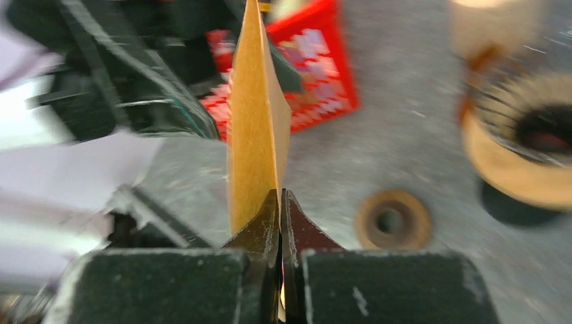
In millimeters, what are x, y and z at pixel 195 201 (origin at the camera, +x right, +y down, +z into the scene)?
(-185, 80, 601)

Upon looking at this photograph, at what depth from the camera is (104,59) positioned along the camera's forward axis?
16.9cm

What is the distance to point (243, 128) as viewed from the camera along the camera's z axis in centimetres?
12.7

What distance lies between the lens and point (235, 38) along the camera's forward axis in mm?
225

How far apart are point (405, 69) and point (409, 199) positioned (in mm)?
229

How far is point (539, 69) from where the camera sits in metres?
0.23

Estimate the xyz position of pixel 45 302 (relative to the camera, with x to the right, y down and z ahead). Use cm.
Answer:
(-58.9, 34.5, 70.9)

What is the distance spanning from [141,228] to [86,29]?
0.56 metres

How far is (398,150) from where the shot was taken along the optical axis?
0.44m

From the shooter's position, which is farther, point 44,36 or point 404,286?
point 44,36

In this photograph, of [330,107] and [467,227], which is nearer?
[467,227]

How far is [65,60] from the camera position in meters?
0.18

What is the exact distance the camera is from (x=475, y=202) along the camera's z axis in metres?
0.36

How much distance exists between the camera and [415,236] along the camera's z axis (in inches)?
14.65

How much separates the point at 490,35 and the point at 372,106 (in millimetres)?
184

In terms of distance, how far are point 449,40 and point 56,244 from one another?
69.8 centimetres

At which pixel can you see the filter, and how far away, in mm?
[253, 121], 125 mm

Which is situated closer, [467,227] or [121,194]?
[467,227]
